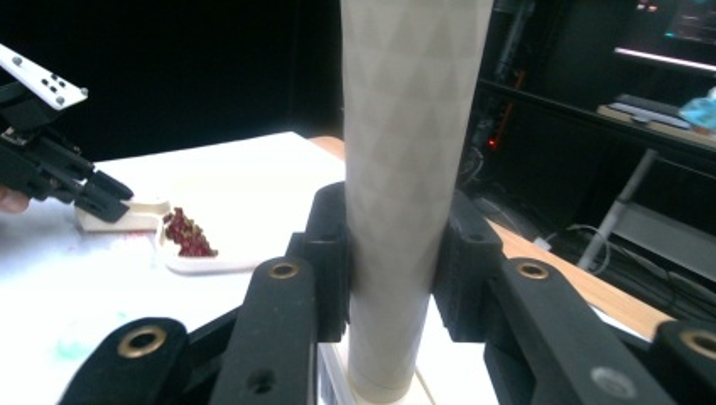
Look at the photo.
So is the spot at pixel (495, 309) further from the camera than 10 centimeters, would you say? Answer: no
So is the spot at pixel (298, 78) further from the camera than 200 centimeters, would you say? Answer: no
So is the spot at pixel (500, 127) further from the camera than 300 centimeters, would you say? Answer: no
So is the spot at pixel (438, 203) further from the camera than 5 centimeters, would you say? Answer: yes
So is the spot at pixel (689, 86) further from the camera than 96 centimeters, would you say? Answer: yes
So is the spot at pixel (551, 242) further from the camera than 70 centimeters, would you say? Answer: yes
